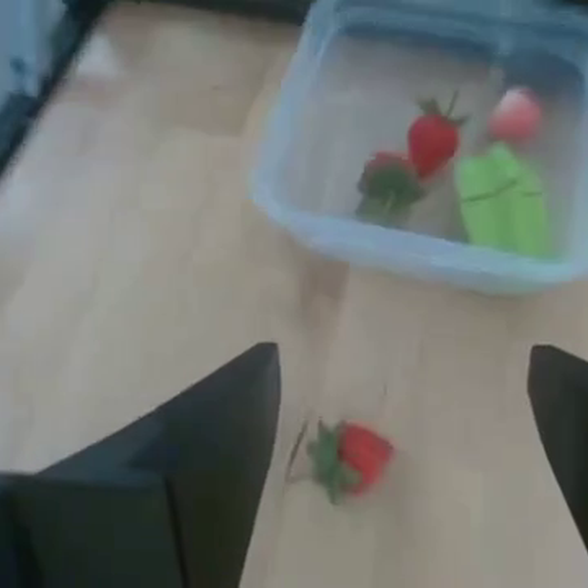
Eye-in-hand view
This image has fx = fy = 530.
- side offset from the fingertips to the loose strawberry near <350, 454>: 10 millimetres to the left
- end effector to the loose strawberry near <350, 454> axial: 123 millimetres
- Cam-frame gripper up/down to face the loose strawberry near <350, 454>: down
